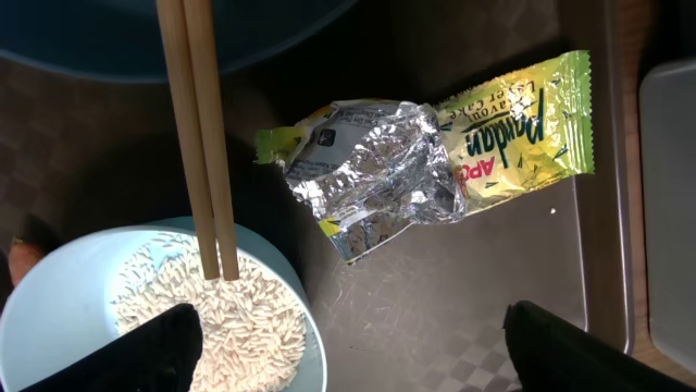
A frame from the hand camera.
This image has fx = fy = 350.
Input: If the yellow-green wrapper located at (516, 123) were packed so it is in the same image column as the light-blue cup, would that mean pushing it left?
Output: yes
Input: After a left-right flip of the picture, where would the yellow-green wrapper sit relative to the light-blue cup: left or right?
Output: left
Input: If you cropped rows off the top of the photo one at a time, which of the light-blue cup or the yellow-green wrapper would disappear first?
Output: the yellow-green wrapper
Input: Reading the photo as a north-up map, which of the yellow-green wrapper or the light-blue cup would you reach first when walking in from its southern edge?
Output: the light-blue cup
